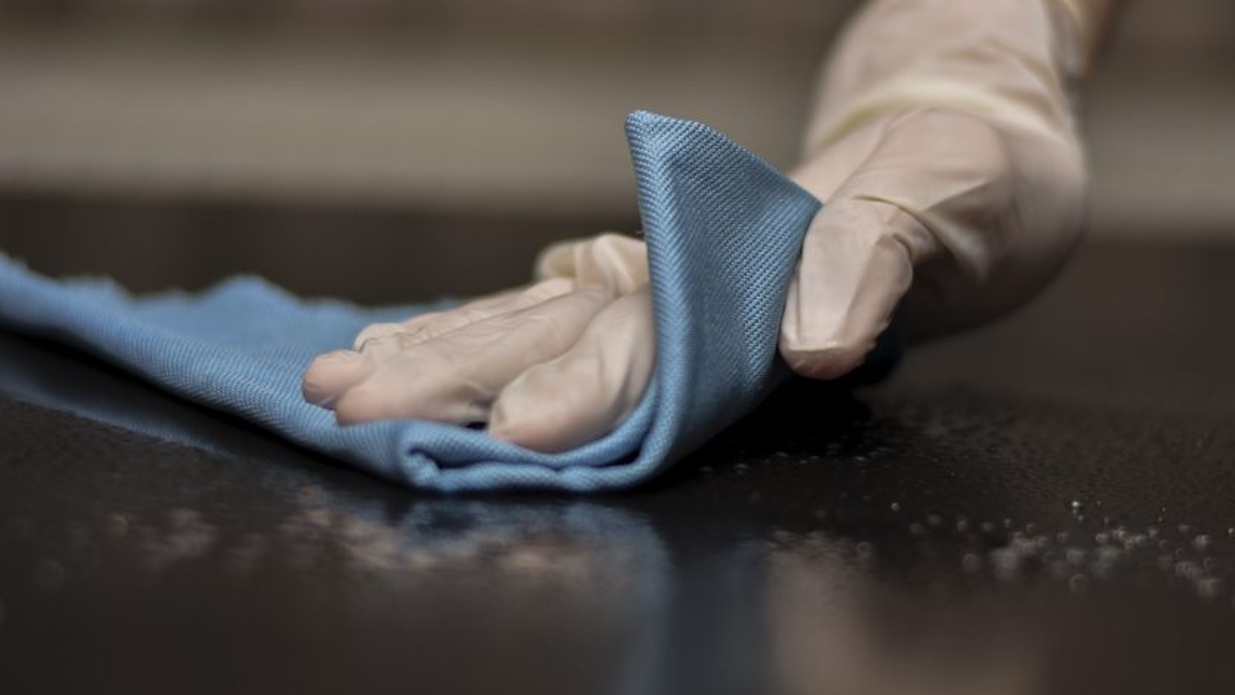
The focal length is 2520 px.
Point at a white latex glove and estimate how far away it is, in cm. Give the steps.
Pixel: (883, 227)
Edges: (341, 419), (1079, 58)
Span in pixels = √((1079 − 341)² + (419 − 58)²) = 822 px
Actual span ≈ 20.2 cm
Depth = focal length × actual span ÷ span in pixels = 2520 × 20.2 ÷ 822 = 61.9 cm
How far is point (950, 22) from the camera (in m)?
0.710
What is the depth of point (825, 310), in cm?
56.0
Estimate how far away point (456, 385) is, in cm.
53.4
